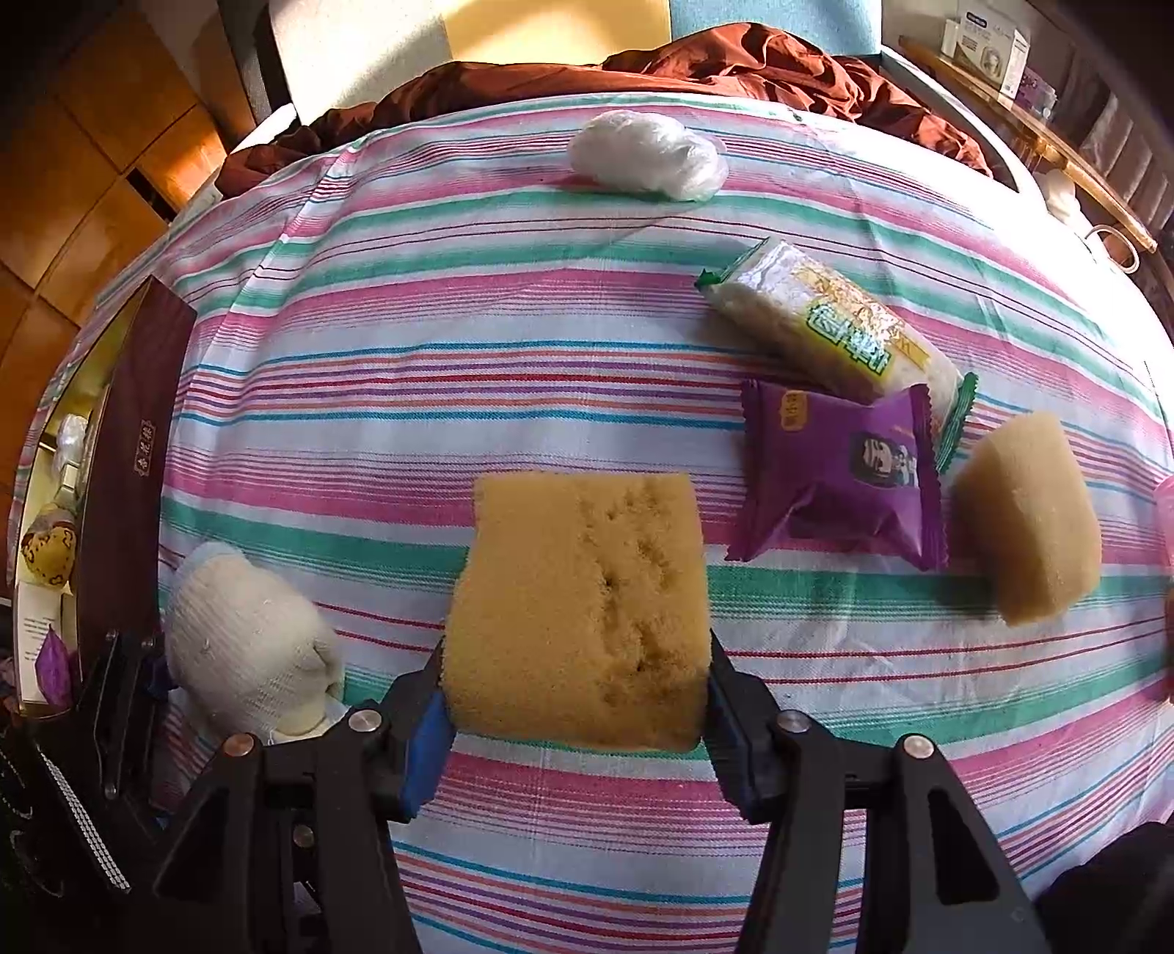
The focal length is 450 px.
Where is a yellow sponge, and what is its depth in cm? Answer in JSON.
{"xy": [579, 610], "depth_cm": 9.6}
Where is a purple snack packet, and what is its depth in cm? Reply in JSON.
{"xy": [836, 483], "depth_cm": 10.1}
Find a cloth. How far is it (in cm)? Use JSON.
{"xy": [440, 331], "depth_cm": 16.4}
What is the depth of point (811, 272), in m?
0.13
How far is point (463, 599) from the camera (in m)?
0.10
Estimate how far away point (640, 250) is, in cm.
16.6
